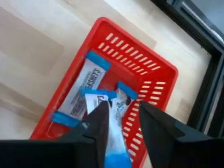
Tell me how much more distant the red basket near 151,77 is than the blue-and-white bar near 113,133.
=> approx. 3.7 cm
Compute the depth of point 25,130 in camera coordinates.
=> approx. 17.3 cm
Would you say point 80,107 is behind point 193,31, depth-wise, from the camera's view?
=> no
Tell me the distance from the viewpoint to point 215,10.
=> approx. 30.6 cm
